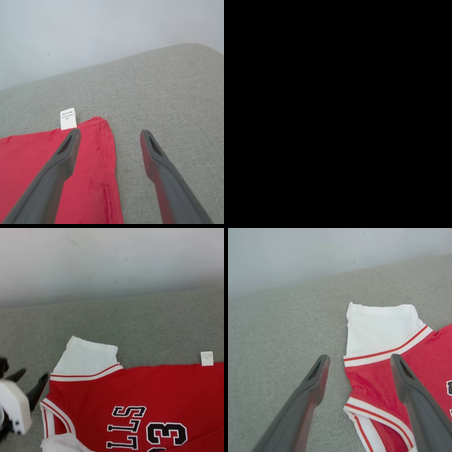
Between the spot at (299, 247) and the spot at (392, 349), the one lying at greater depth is the spot at (299, 247).
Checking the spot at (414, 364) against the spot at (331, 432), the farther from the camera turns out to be the spot at (414, 364).
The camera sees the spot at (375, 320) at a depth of 25.5 cm.
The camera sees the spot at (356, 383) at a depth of 20.0 cm.
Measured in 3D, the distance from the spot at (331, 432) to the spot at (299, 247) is 46.4 cm.
